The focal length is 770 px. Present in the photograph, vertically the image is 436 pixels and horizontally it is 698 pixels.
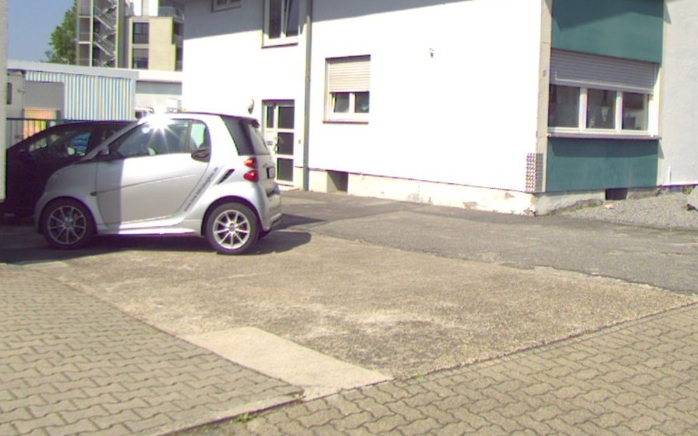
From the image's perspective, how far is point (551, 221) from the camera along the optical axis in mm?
11802

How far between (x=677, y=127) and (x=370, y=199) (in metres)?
6.38

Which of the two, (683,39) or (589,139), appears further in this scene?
(683,39)

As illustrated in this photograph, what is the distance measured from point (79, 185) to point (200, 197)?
133cm

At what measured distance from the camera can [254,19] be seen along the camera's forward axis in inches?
756

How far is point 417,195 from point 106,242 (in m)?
7.15

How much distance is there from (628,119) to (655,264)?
7748mm

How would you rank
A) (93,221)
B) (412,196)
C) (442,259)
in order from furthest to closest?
1. (412,196)
2. (93,221)
3. (442,259)

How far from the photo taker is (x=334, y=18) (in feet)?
54.7

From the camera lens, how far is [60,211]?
349 inches

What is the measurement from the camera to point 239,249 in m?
8.74

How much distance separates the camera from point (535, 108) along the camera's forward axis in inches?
496

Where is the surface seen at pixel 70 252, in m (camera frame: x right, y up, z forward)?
(-2.96, -0.34, 8.47)

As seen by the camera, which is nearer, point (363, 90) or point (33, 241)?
point (33, 241)

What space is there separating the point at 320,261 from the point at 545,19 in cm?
664

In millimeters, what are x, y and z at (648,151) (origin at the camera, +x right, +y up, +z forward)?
(5787, 1226, 14647)

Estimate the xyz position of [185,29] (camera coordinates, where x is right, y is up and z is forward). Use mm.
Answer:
(-4688, 5219, 22097)

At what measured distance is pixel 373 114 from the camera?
15.8 m

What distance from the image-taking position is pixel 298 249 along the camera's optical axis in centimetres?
891

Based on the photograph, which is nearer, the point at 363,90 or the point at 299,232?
the point at 299,232

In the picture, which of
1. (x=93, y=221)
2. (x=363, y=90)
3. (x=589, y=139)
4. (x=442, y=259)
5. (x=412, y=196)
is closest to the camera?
(x=442, y=259)

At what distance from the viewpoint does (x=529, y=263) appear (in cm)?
800

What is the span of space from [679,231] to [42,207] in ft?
27.6
